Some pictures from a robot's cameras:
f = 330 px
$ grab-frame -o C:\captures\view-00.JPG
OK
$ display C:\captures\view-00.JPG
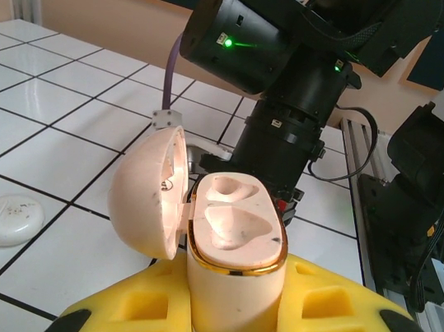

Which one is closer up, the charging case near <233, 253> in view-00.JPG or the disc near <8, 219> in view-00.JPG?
the charging case
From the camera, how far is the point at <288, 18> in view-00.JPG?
201 millimetres
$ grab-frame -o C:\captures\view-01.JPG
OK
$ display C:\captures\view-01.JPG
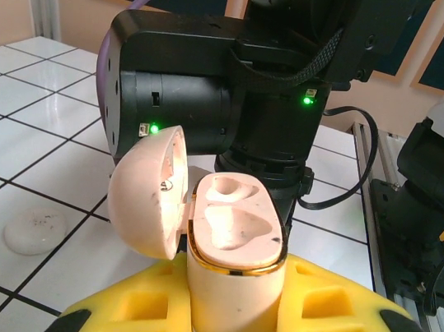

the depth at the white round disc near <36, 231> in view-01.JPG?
285 millimetres
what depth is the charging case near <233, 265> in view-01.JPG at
62 millimetres
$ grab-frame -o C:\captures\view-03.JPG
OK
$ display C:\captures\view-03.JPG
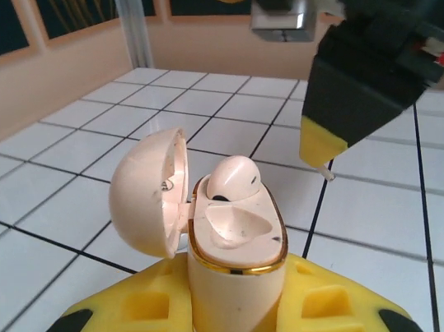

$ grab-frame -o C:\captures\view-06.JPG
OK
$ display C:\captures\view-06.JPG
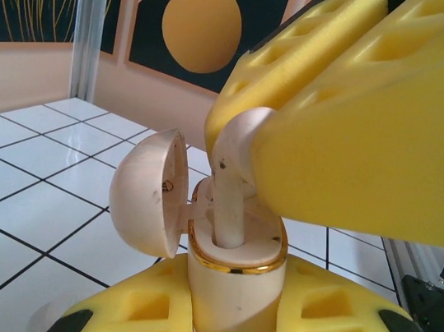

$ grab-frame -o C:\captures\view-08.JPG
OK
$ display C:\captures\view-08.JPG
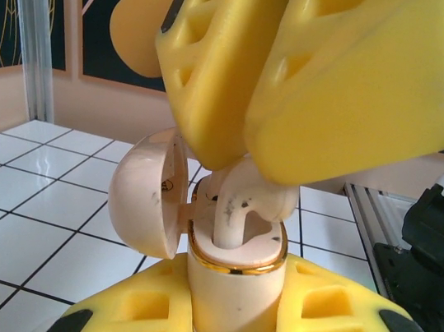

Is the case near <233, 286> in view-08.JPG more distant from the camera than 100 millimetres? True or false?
false
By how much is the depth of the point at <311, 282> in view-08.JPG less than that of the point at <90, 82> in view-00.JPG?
448 millimetres
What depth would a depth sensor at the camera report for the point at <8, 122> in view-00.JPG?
392 millimetres
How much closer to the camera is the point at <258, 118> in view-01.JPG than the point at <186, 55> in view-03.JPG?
610 millimetres
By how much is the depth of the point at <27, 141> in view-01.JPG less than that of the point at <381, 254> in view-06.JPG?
118 millimetres
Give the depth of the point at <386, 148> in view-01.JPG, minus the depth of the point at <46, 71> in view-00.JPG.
84 millimetres
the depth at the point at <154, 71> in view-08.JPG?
700 millimetres
